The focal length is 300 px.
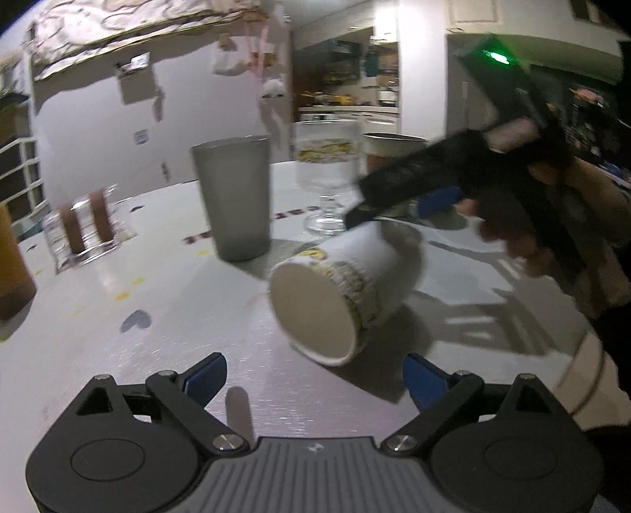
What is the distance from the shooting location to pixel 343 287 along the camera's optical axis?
13.0 cm

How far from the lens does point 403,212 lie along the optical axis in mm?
359

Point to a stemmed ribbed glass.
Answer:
[327, 173]

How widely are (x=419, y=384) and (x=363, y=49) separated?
3410 mm

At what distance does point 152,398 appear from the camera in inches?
3.21

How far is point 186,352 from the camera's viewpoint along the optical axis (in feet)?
0.584

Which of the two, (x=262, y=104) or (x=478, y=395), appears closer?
(x=478, y=395)

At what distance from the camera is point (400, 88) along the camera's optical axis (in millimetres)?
1725

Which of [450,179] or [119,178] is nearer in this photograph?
[450,179]

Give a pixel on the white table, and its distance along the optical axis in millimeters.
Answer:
[157, 315], 210 millimeters

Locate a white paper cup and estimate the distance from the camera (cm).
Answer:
[347, 292], 13.0 cm

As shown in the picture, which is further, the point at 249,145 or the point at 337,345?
the point at 249,145

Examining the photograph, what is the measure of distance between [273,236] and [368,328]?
21.1cm

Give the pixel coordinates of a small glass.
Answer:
[86,229]

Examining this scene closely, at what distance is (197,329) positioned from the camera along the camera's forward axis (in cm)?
19.7

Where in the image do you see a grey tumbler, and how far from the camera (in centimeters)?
[236,197], 23.8 centimeters

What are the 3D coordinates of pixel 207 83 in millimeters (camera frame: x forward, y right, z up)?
(928, -437, 833)

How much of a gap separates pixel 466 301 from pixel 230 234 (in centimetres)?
21.3

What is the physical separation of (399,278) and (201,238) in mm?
252

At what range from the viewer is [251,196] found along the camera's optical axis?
246 mm

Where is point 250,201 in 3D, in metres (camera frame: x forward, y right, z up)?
(0.248, -0.056, 0.076)

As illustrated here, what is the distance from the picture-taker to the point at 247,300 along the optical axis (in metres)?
0.225
